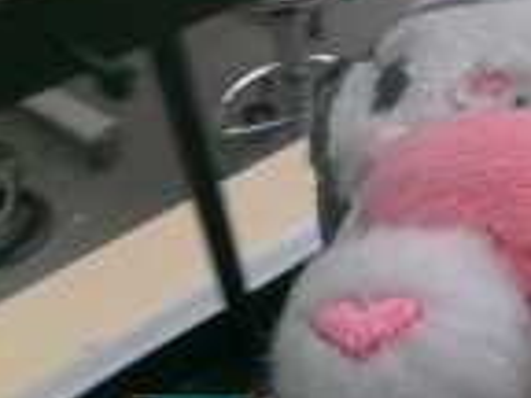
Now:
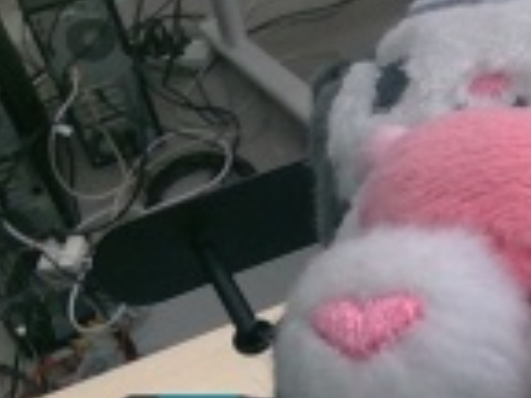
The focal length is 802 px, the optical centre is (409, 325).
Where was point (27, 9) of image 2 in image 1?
out of view
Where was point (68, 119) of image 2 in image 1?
out of view
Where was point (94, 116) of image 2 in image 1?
out of view
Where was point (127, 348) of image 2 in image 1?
out of view
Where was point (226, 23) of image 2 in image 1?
out of view
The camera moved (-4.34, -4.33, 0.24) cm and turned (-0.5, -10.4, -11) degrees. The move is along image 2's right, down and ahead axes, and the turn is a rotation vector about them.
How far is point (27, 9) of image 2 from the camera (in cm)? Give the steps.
Match in image 1: out of view, so can't triangulate
Depth by eye ≈ 136.2 cm
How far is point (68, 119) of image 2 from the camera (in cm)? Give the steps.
Match in image 1: out of view, so can't triangulate
Depth by eye ≈ 146.2 cm
